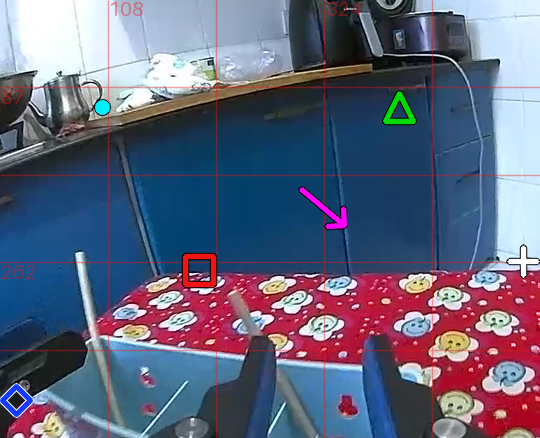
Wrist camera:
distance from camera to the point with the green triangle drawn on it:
1080mm
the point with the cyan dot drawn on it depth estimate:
1143mm
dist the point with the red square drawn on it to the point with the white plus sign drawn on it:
1257mm
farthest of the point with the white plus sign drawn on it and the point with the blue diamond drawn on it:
The point with the white plus sign drawn on it
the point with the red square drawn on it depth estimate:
843mm
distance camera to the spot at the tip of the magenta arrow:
1044mm
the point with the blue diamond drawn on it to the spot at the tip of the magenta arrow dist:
953mm
